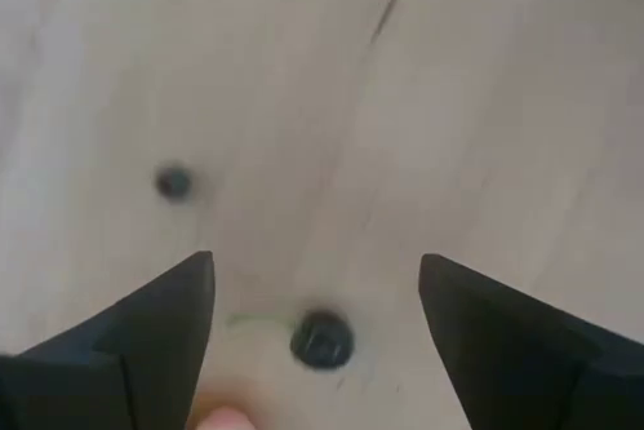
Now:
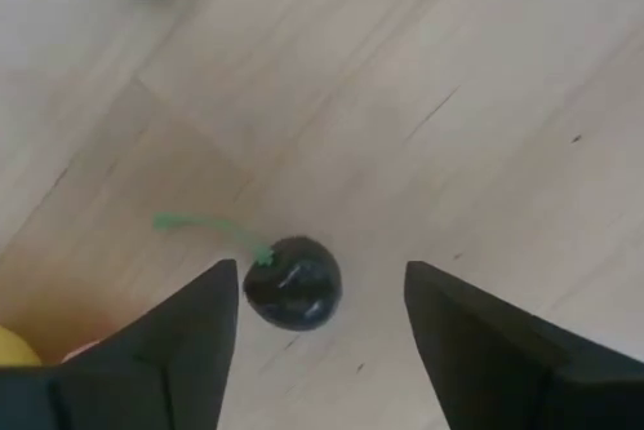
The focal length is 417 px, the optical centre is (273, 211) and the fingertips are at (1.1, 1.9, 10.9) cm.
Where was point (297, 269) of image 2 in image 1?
[317, 328]
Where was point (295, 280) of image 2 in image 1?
[318, 335]
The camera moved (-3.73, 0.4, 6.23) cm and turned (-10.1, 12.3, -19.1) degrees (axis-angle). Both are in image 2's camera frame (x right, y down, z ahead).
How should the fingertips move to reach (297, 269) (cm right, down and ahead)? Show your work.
In image 1: (317, 328)
Lens distortion: small
Corrected for the turn = (317, 328) rotated by (10.1, -12.3, 19.1) degrees = (201, 246)
Shift in x = 201 - 297 = -96 px
Pixels from centre = 201 - 273 = -72 px
Depth = (focal length · move right - pixels from centre · move ahead) / shift = (417 · (-3.73) - (-72) · 6.23) / (-96) = (-1555.41 - (-448.56)) / (-96) = -1106.85 / (-96) = 11.5 cm
Right of the camera = (x - centre x) · depth / focal length = (297 - 273) · 11.5 / 417 = 0.7 cm
Down from the camera = (y - centre y) · depth / focal length = (269 - 211) · 11.5 / 417 = 1.6 cm
From the fingertips = (right, down, depth) - fingertips = (0.7, 1.6, 11.5) - (1.1, 1.9, 10.9) = (-0.4, -0.3, 0.6) cm
Is that point where the fingertips would close? maybe
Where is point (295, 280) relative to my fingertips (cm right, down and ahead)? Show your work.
In image 1: (318, 335)
Lens distortion: small
Corrected for the turn = (318, 335) rotated by (10.1, -12.3, 19.1) degrees = (200, 253)
Shift in x = 200 - 295 = -95 px
Pixels from centre = 200 - 273 = -73 px
Depth = (focal length · move right - pixels from centre · move ahead) / shift = (417 · (-3.73) - (-73) · 6.23) / (-95) = (-1555.41 - (-454.79)) / (-95) = -1100.62 / (-95) = 11.6 cm
Right of the camera = (x - centre x) · depth / focal length = (295 - 273) · 11.6 / 417 = 0.6 cm
Down from the camera = (y - centre y) · depth / focal length = (280 - 211) · 11.6 / 417 = 1.9 cm
From the fingertips = (right, down, depth) - fingertips = (0.6, 1.9, 11.6) - (1.1, 1.9, 10.9) = (-0.5, 0.0, 0.7) cm
Is that point where the fingertips would close? maybe
